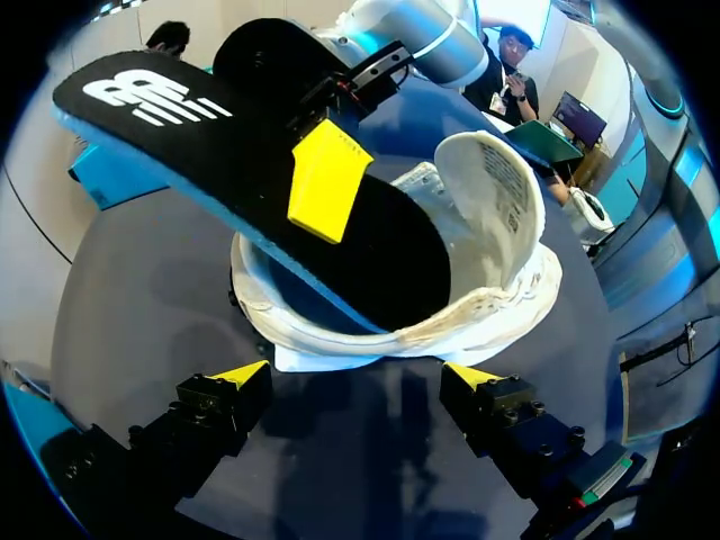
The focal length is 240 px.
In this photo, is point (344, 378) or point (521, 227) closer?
point (521, 227)

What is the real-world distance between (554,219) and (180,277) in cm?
55.0

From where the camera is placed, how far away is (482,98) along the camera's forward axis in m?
0.864

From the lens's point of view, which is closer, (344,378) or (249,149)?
(249,149)

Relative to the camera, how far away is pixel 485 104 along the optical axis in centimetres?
87.3

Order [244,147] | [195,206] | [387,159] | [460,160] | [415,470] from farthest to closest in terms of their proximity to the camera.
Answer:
[387,159] → [195,206] → [415,470] → [460,160] → [244,147]

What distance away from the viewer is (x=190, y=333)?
182mm

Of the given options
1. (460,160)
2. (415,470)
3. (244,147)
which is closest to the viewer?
(244,147)

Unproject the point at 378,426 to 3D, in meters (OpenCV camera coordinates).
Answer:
(0.016, 0.119, 0.159)

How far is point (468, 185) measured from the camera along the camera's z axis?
0.347 feet

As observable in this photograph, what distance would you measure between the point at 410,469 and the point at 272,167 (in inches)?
8.52

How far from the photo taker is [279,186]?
69mm

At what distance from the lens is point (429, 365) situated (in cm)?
18.6

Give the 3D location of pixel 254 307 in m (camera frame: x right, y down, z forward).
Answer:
(-0.048, 0.015, 0.103)

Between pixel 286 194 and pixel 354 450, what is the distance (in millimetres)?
181

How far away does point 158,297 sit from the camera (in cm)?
19.5

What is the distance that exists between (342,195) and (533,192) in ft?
0.228

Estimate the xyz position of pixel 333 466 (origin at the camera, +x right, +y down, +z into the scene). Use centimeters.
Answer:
(-1.9, 14.9, 14.1)

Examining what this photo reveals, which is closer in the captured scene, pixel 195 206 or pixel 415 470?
pixel 415 470

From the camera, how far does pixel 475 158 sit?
0.084 m

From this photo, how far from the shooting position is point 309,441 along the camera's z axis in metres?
0.150

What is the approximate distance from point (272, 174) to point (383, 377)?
16.7 cm

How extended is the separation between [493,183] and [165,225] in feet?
1.185
